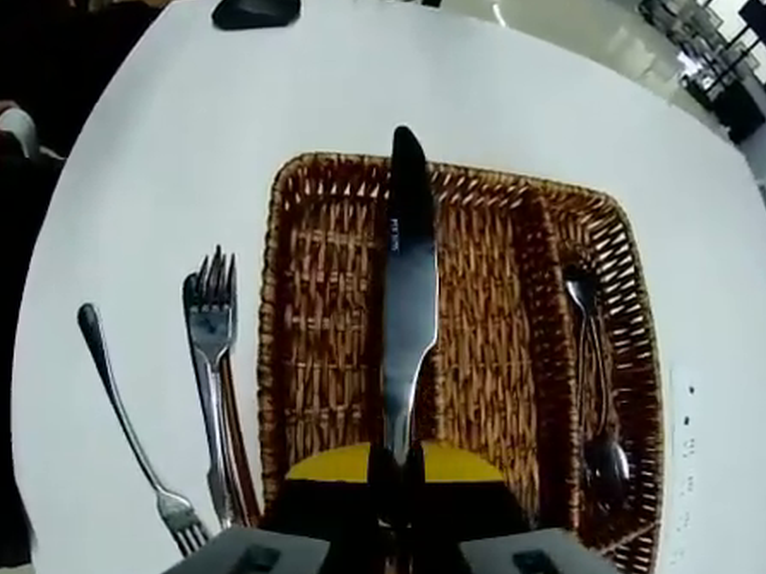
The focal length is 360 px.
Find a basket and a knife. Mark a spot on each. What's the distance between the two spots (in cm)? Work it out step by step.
Basket: pixel (497, 393), depth ≈ 22.0 cm
Knife: pixel (410, 209), depth ≈ 14.2 cm
Gap across the image ≈ 11.8 cm
Depth gap = 22.0 - 14.2 = 7.8 cm
Total distance = sqrt(gap across the image^2 + depth gap^2) = sqrt(11.8^2 + 7.8^2) = 14.1 cm
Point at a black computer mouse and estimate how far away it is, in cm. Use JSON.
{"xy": [251, 7], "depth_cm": 28.1}
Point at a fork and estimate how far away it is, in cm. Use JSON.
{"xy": [177, 513], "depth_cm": 15.9}
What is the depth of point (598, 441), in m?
0.22
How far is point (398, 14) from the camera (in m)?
0.35
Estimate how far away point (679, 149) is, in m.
0.40
